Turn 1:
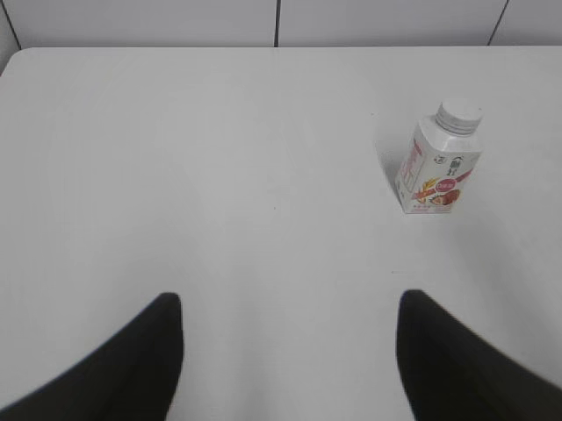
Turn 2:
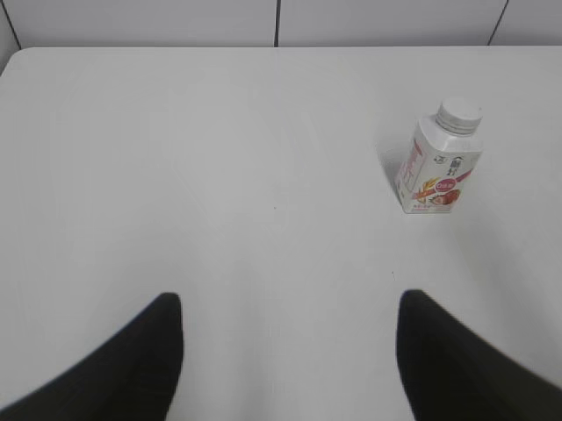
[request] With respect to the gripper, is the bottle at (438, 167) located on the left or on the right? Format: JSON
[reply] {"estimate": "right"}
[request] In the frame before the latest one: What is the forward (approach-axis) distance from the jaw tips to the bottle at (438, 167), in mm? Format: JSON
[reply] {"estimate_mm": 263}
